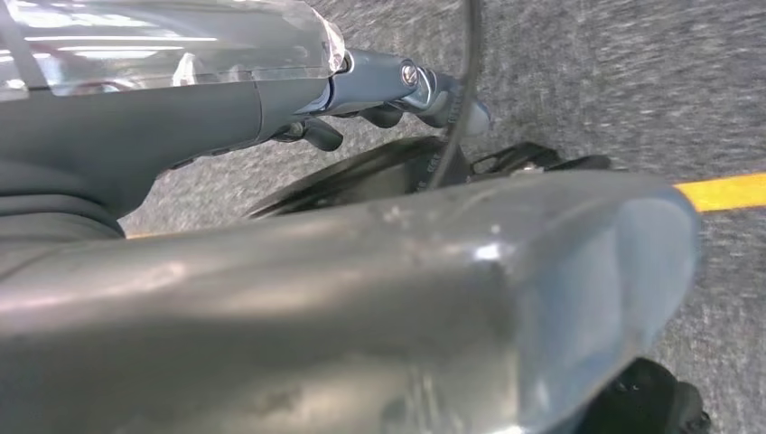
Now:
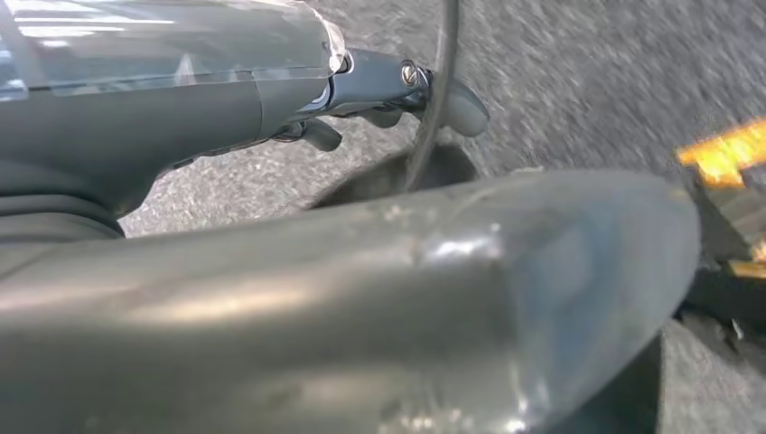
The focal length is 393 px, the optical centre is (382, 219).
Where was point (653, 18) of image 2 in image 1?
[614, 75]
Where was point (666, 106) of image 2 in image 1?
[603, 152]
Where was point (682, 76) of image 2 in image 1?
[622, 131]
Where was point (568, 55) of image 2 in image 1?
[538, 84]
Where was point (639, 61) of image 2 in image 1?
[593, 108]
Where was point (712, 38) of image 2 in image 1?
[652, 106]
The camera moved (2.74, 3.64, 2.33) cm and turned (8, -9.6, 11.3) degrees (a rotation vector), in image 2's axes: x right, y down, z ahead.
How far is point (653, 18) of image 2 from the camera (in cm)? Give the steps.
Match in image 1: (614, 75)
Lens distortion: small
Corrected for the turn = (614, 75) rotated by (-8, 9.6, -11.3) degrees = (666, 71)
Shift in y = 71 - 18 = 53 px
Pixels from centre = 71 - 219 = -148 px
Depth = (focal length * move down - pixels from centre * move ahead) / shift = (393 * 3.64 - (-148) * 2.33) / 53 = (1430.52 - (-344.84)) / 53 = 1775.36 / 53 = 33.5 cm
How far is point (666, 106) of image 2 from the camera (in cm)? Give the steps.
Match in image 1: (603, 152)
Lens distortion: small
Corrected for the turn = (603, 152) rotated by (-8, 9.6, -11.3) degrees = (678, 150)
Shift in y = 150 - 106 = 44 px
Pixels from centre = 150 - 219 = -69 px
Depth = (focal length * move down - pixels from centre * move ahead) / shift = (393 * 3.64 - (-69) * 2.33) / 44 = (1430.52 - (-160.77)) / 44 = 1591.29 / 44 = 36.2 cm
